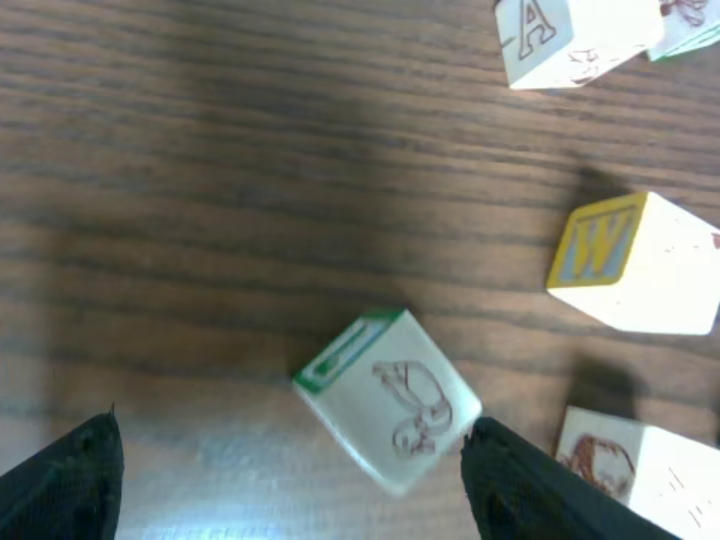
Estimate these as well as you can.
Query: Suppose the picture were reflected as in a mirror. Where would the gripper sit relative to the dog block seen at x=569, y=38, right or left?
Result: Right.
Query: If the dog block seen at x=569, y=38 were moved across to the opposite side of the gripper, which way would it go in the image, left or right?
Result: Left.
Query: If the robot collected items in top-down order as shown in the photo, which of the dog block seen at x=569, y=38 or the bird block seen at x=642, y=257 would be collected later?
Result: The bird block.
